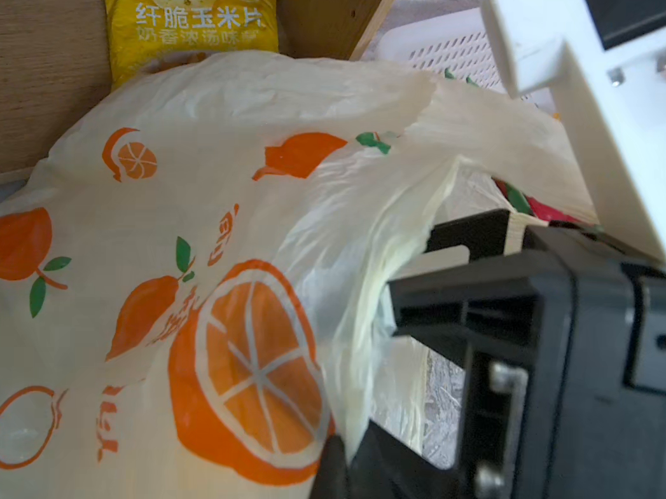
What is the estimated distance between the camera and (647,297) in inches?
3.33

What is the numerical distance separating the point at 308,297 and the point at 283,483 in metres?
0.042

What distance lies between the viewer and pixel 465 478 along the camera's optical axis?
0.316 feet

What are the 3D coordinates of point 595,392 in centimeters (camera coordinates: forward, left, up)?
(8.5, -5.2, -2.6)

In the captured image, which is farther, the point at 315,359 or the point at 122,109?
the point at 122,109

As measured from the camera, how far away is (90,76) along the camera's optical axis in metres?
0.290

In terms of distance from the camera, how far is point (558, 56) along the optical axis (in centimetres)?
10.6

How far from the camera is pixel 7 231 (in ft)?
0.745

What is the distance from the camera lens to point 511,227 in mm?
176

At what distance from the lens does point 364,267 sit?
11.1 cm

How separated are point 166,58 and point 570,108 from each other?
269 mm

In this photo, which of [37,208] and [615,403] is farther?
[37,208]

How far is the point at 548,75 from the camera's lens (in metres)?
0.110

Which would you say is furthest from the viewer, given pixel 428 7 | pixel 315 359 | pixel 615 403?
pixel 428 7

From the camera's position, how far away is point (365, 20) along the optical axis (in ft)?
0.907

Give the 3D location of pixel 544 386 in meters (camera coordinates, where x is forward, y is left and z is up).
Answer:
(0.085, -0.042, -0.025)

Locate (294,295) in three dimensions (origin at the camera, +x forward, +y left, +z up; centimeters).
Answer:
(11.4, 1.0, -1.1)

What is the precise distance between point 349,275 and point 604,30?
0.086 meters

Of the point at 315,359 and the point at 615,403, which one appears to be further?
the point at 315,359

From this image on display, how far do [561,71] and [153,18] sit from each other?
11.41 inches

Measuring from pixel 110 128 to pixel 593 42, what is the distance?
0.718 feet

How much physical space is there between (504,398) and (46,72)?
0.325 m

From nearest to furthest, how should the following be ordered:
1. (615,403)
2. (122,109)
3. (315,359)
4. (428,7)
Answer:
(615,403)
(315,359)
(122,109)
(428,7)
